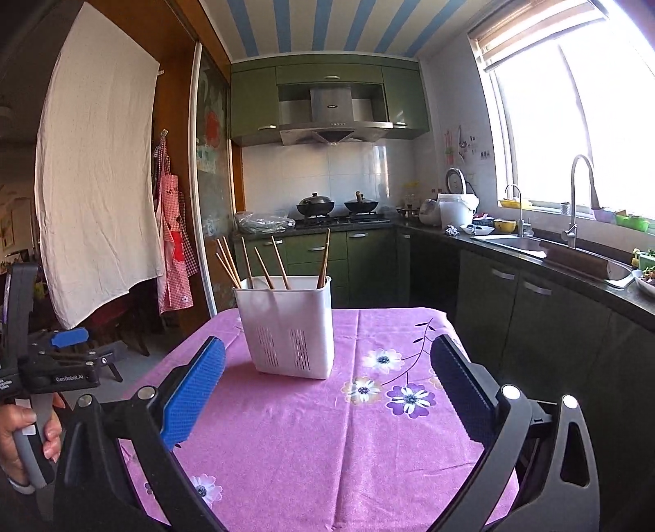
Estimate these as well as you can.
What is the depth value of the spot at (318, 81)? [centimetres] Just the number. 170.8
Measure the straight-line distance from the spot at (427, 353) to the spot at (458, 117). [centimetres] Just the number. 196.5
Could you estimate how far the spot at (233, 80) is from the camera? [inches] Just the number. 64.1
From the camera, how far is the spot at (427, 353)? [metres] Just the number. 0.411
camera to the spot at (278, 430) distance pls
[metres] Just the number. 0.278
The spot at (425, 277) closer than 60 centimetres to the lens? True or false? false
